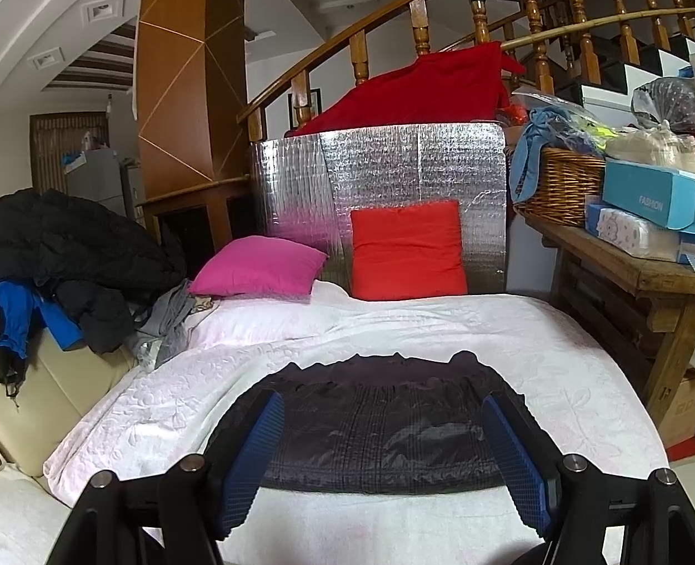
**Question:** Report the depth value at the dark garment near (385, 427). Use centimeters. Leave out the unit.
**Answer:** 47.3

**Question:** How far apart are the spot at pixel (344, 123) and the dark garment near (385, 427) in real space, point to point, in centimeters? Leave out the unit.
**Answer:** 111.6

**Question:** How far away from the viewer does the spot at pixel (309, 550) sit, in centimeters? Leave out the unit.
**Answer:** 36.4

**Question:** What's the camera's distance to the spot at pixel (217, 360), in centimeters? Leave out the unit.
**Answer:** 88.2

